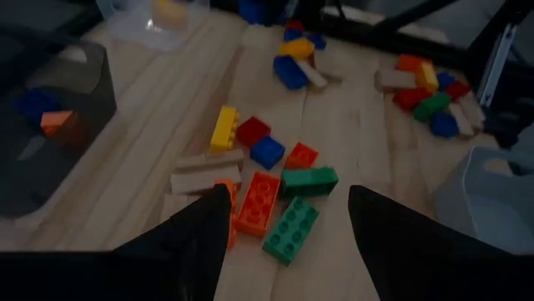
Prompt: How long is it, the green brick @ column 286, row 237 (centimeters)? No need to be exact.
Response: 7 centimeters

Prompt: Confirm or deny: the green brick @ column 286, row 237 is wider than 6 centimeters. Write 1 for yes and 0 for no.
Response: 0

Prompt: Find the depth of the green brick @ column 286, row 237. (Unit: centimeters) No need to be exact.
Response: 27 centimeters

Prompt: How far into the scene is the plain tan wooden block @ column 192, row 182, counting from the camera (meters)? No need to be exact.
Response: 0.29 meters

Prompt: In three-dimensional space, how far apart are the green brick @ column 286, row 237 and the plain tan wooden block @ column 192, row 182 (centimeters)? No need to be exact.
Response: 12 centimeters

